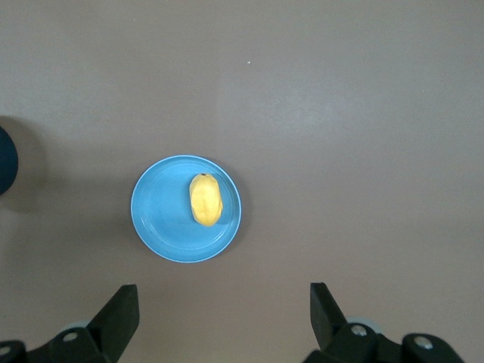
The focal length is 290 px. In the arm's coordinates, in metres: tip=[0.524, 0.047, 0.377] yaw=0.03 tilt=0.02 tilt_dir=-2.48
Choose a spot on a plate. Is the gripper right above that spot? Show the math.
Plate: at (167, 227)
Where the gripper would land: (239, 188)
Error right in the image ~ -0.136 m
Error up in the image ~ -0.071 m
Image right, in the arm's axes = (cos(yaw), sin(yaw)) = (cos(0.03), sin(0.03)) = (1.000, 0.030)
Image up, in the arm's axes = (-sin(yaw), cos(yaw)) = (-0.030, 1.000)
Move = error right * image right + error up * image up = -0.136 * (1.000, 0.030) + (-0.071) * (-0.030, 1.000) = (-0.134, -0.075) m
Target = tip + move = (0.524, 0.047) + (-0.134, -0.075) = (0.390, -0.028) m
Length of the move = sqrt((-0.134)**2 + (-0.075)**2) = 0.154 m
Lined up (within 0.02 m)? 0.154 >= 0.02, so no
